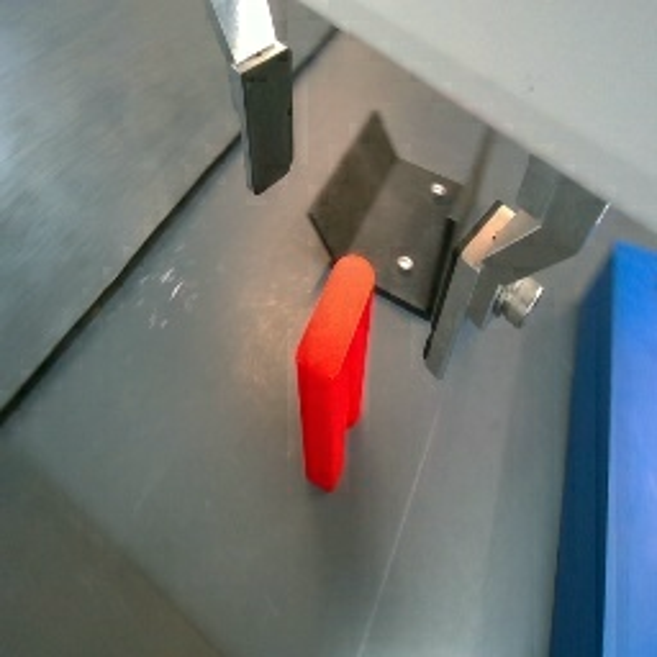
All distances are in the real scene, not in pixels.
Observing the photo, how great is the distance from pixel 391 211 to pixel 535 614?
239 mm

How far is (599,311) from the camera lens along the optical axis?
0.264 meters

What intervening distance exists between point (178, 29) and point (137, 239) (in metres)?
0.156

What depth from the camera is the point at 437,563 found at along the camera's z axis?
0.226 m

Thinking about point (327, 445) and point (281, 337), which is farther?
point (281, 337)

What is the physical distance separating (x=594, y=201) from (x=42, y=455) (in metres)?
0.305

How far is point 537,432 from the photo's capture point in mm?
261

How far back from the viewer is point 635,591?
0.173m

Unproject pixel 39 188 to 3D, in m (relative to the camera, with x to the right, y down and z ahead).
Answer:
(-0.202, -0.077, 0.286)

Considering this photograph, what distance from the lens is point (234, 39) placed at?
0.401 feet

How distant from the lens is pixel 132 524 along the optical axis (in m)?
0.237

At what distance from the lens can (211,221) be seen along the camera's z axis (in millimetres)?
352

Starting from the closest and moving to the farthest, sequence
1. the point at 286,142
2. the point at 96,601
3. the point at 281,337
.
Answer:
the point at 286,142
the point at 96,601
the point at 281,337

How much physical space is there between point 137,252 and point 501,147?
0.350m

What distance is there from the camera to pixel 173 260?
1.089 feet

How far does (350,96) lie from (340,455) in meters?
0.326

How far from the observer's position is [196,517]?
0.239m

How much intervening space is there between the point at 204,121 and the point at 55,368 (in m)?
0.203

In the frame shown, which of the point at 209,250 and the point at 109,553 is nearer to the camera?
the point at 109,553

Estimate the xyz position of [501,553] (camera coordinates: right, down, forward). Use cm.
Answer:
(10.3, 9.5, 22.8)

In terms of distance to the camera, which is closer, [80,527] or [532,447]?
[80,527]

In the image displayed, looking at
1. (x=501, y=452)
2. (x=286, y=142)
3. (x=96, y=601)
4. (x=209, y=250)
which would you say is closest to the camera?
(x=286, y=142)

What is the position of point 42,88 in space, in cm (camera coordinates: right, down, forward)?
(-20.5, -13.4, 29.3)
